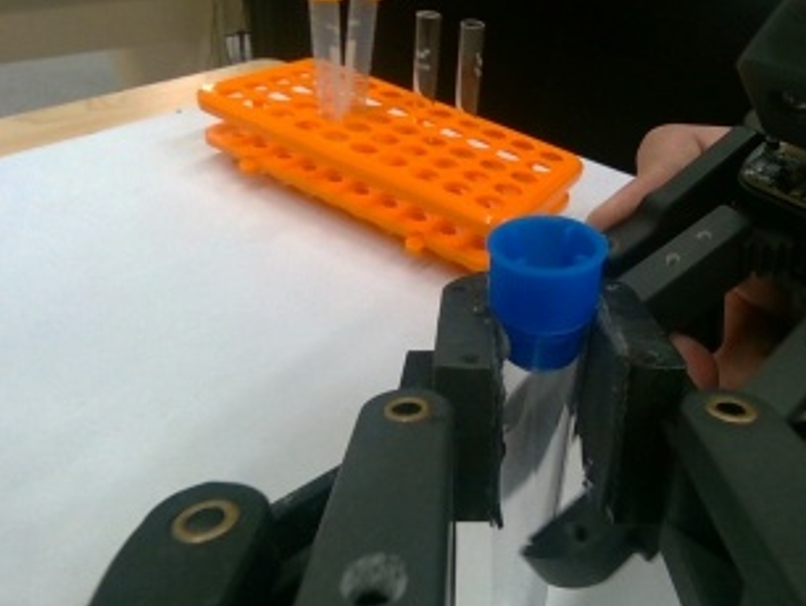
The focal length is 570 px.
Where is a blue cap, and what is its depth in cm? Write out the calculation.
Pixel: (546, 248)
Opposite edges: (547, 217), (547, 367)
Span in pixels = 367 - 217 = 150 px
Real span ≈ 2.5 cm
Distance from the camera = focal length · real span / span in pixels = 570 · 2.5 / 150 = 9.5 cm
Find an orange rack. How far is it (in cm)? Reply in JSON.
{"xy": [425, 169], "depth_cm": 34.2}
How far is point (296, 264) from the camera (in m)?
0.331
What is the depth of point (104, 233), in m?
0.325
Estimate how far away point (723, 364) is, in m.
0.165
